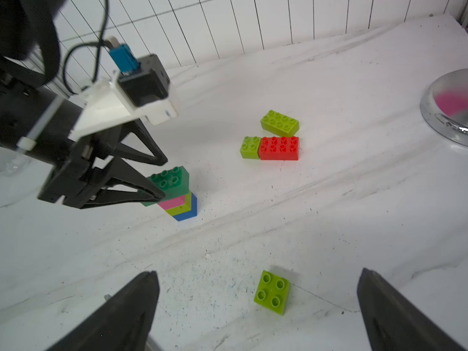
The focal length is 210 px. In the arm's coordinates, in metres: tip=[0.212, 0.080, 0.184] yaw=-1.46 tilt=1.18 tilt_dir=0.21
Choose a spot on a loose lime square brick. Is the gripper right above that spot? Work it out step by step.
Loose lime square brick: pixel (272, 291)
Spot straight below the gripper: (295, 325)
Offset right in the picture ≈ -0.020 m
Offset up in the picture ≈ 0.027 m
Picture right, in the arm's axes = (cos(yaw), sin(yaw)) = (cos(-1.46), sin(-1.46)) = (0.111, -0.994)
Picture up, in the arm's axes = (-sin(yaw), cos(yaw)) = (0.994, 0.111)
Move = offset right × picture right + offset up × picture up = -0.020 × (0.111, -0.994) + 0.027 × (0.994, 0.111) = (0.025, 0.023) m
Target = tip + move = (0.212, 0.080) + (0.025, 0.023) = (0.237, 0.103) m
Length of the move = √(0.025² + 0.023²) = 0.034 m
Lined up (within 0.02 m)? 0.034 ≥ 0.02, so no
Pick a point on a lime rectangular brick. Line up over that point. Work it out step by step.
Lime rectangular brick: pixel (279, 123)
Spot straight below the gripper: (295, 325)
Offset right in the picture ≈ 0.004 m
Offset up in the picture ≈ 0.271 m
Picture right, in the arm's axes = (cos(yaw), sin(yaw)) = (cos(-1.46), sin(-1.46)) = (0.111, -0.994)
Picture up, in the arm's axes = (-sin(yaw), cos(yaw)) = (0.994, 0.111)
Move = offset right × picture right + offset up × picture up = 0.004 × (0.111, -0.994) + 0.271 × (0.994, 0.111) = (0.270, 0.026) m
Target = tip + move = (0.212, 0.080) + (0.270, 0.026) = (0.482, 0.106) m
Length of the move = √(0.270² + 0.026²) = 0.271 m
Lined up before moving (within 0.02 m)? 0.271 ≥ 0.02, so no
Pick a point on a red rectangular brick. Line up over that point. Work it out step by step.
Red rectangular brick: pixel (279, 148)
Spot straight below the gripper: (295, 325)
Offset right in the picture ≈ 0.001 m
Offset up in the picture ≈ 0.214 m
Picture right, in the arm's axes = (cos(yaw), sin(yaw)) = (cos(-1.46), sin(-1.46)) = (0.111, -0.994)
Picture up, in the arm's axes = (-sin(yaw), cos(yaw)) = (0.994, 0.111)
Move = offset right × picture right + offset up × picture up = 0.001 × (0.111, -0.994) + 0.214 × (0.994, 0.111) = (0.213, 0.023) m
Target = tip + move = (0.212, 0.080) + (0.213, 0.023) = (0.425, 0.103) m
Length of the move = √(0.213² + 0.023²) = 0.214 m
Lined up before moving (within 0.02 m)? 0.214 ≥ 0.02, so no
